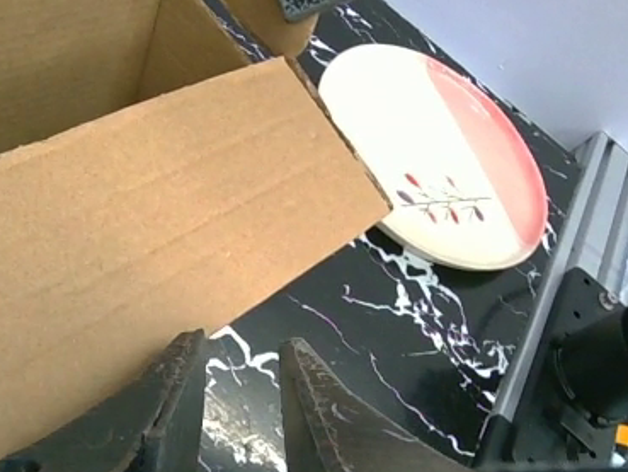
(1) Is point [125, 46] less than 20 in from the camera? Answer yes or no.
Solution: yes
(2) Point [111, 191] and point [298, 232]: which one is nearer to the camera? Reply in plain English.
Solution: Point [111, 191], it seems.
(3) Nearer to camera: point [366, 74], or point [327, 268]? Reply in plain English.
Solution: Point [327, 268] is closer.
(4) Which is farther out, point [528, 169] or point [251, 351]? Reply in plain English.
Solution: That would be point [528, 169].
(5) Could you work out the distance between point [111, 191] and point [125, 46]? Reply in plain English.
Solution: Roughly 3.7 in.
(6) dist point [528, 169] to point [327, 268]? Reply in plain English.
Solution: Somewhere around 9.4 in.
